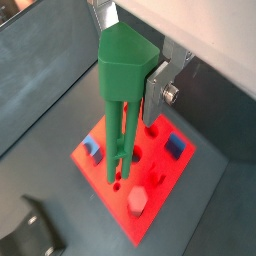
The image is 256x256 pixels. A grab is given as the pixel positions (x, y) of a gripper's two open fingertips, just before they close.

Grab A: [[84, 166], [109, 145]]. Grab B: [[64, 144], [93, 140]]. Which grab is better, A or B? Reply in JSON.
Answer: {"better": "A", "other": "finger_hits_object"}

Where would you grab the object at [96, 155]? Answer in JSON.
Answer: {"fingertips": [[88, 158], [100, 143]]}

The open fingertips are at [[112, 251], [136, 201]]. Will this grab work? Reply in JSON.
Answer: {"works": false, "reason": "finger_hits_object"}

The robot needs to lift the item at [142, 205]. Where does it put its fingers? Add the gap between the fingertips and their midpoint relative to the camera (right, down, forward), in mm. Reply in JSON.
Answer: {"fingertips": [[122, 197], [150, 205]], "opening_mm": 53, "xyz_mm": [22, 104, 291]}

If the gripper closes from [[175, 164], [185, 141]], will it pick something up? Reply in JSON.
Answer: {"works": true}

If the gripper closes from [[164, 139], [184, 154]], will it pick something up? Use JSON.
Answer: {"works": true}

